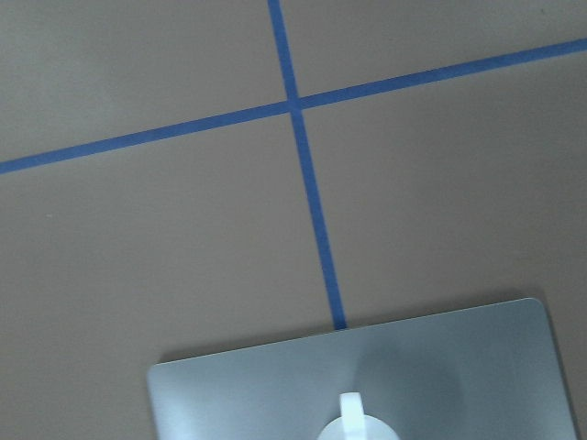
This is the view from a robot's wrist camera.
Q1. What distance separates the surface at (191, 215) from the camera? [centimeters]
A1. 35.1 cm

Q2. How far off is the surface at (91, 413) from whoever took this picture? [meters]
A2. 0.348 m

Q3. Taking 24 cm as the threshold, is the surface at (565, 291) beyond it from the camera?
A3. Yes

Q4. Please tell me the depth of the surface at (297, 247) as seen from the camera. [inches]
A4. 13.4 in

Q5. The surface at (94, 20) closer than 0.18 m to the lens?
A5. No

